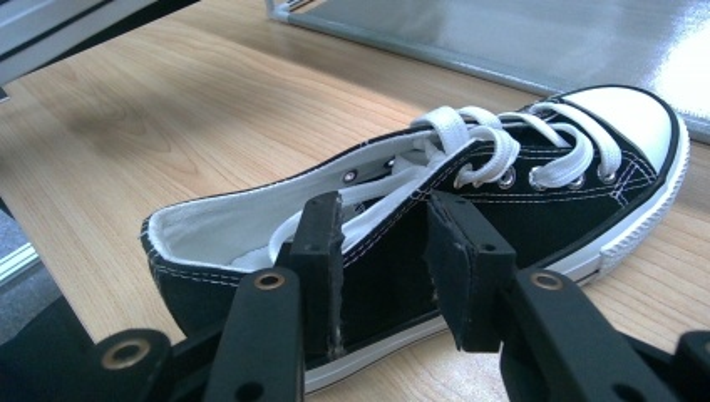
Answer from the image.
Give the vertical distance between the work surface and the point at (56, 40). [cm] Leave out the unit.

8.4

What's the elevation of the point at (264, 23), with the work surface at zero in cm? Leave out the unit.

0.0

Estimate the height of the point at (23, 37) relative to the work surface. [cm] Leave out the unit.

8.9

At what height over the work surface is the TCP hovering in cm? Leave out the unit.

7.4

